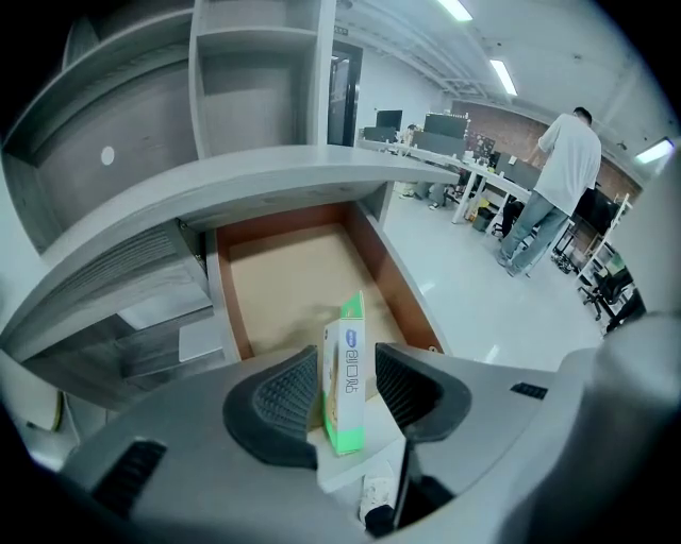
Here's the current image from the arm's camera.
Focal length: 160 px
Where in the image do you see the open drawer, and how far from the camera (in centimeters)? (285, 277), 20 cm
